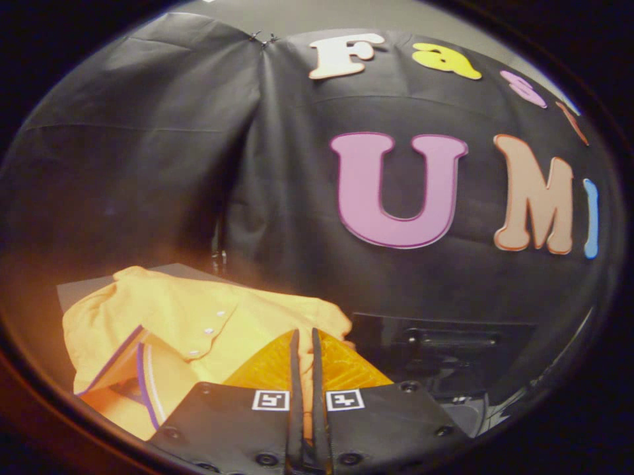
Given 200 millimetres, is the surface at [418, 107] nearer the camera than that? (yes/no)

No.

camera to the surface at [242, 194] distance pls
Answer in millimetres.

~546 millimetres.

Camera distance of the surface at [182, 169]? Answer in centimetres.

~43.0 centimetres.

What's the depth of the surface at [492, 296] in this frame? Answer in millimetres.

~361 millimetres.

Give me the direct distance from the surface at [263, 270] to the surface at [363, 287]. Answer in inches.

~10.9 inches.

